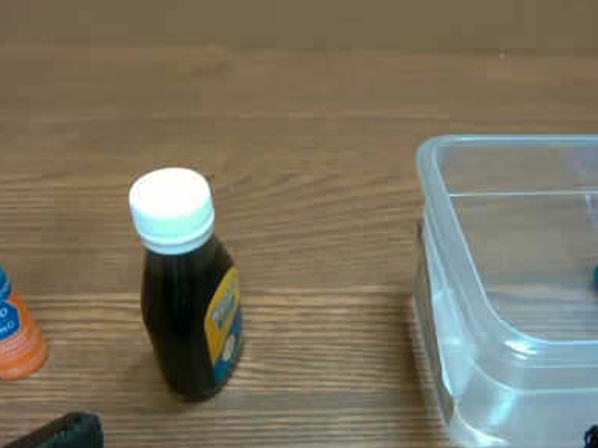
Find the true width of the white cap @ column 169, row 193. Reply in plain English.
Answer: The true width of the white cap @ column 169, row 193 is 1.1 inches.
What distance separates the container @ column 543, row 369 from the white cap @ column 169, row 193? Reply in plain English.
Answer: The estimated distance from the white cap @ column 169, row 193 to the container @ column 543, row 369 is 5.9 inches.
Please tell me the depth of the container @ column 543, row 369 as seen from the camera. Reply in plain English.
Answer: From the lens, the container @ column 543, row 369 is about 7.0 inches away.
